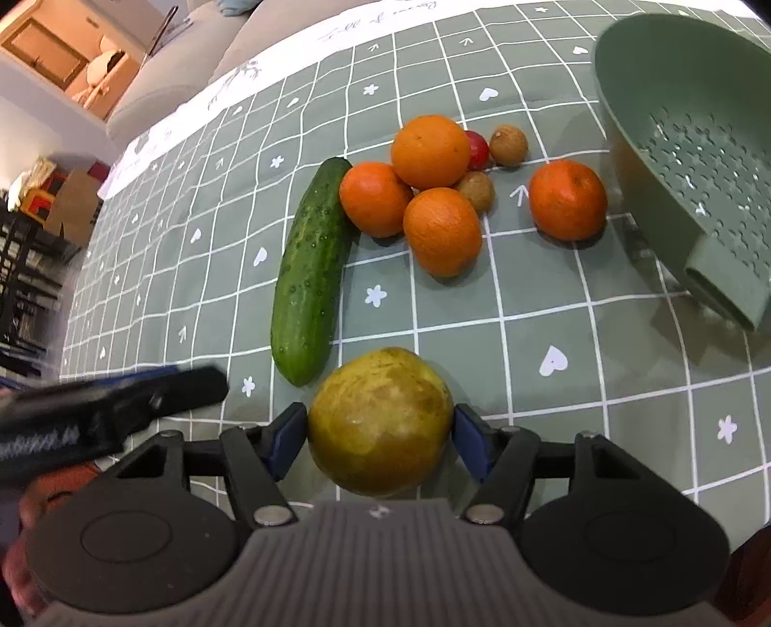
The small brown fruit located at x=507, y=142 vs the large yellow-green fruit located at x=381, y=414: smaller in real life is the small brown fruit.
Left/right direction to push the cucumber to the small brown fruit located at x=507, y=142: right.
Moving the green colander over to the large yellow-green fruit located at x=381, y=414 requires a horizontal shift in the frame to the left.
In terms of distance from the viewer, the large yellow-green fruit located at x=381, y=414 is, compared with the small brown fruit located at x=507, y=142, closer.
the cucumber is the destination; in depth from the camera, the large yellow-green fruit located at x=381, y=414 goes farther
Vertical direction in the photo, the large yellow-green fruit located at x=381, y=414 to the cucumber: up.
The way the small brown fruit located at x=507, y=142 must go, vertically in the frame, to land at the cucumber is down.
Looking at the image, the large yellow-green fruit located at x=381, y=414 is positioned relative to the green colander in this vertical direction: down.
